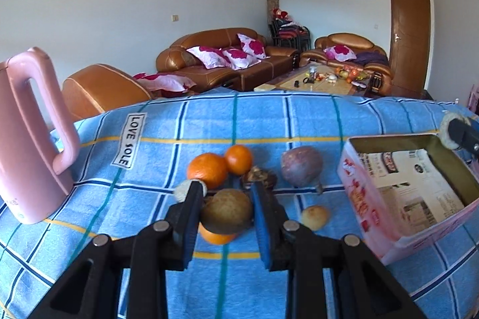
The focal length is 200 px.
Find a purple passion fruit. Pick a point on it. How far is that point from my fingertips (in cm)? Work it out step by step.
Where the fingertips would meet: pixel (225, 189), depth ~ 13.1 cm
Purple passion fruit: pixel (302, 166), depth ~ 20.4 cm
Forward = object depth - fingertip depth = 20.4 - 13.1 = 7.3 cm
Right of the fingertips ~ 8.1 cm
Down from the fingertips ~ -0.2 cm
Straight-line distance = sqrt(forward**2 + right**2 + down**2) = sqrt(7.3**2 + 8.1**2 + (-0.2)**2) = 10.9 cm
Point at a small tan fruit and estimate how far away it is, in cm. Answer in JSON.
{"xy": [314, 217], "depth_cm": 16.7}
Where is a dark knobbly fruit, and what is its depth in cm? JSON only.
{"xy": [260, 175], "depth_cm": 22.0}
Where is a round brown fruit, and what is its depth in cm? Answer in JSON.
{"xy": [227, 210], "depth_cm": 10.2}
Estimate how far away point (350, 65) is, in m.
2.479
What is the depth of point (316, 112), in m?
0.282
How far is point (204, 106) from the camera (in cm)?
30.9
